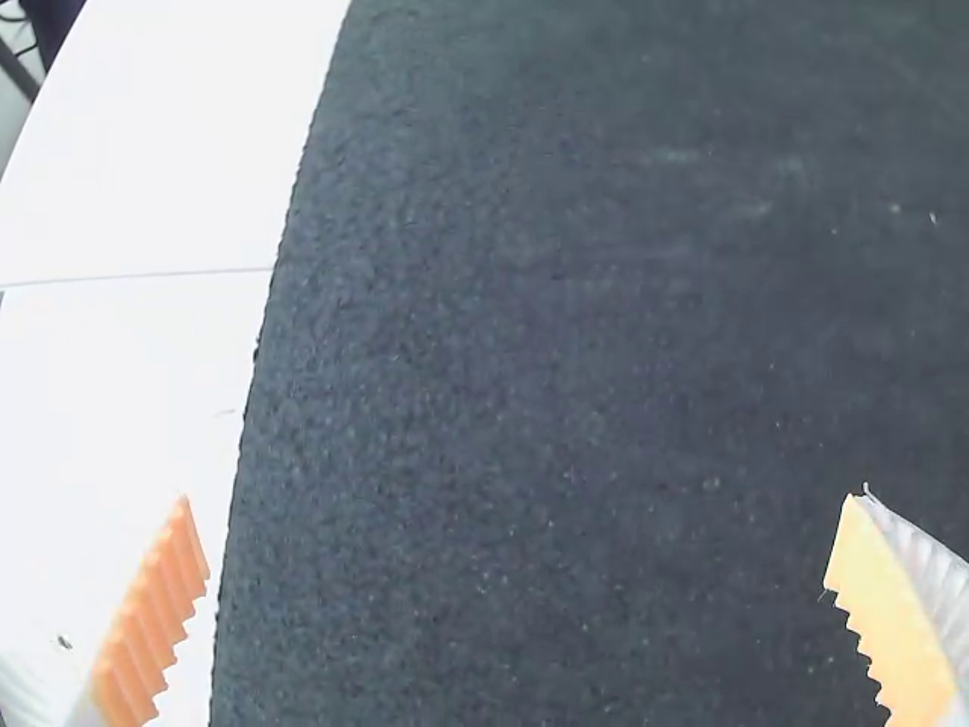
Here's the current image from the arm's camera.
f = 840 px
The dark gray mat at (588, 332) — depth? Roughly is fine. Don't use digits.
Thirty-four centimetres
